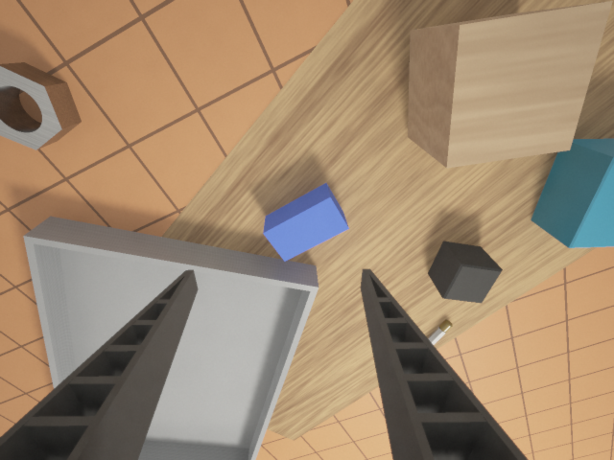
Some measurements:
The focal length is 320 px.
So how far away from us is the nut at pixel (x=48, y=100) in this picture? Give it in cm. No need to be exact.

around 17 centimetres

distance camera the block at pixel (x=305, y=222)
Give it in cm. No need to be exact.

around 21 centimetres

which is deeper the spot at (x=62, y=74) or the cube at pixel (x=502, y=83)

the spot at (x=62, y=74)

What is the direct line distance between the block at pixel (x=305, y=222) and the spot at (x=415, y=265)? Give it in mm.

around 113 millimetres

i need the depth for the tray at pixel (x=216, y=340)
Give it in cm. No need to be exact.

around 30 centimetres

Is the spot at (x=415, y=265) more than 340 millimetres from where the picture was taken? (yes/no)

no

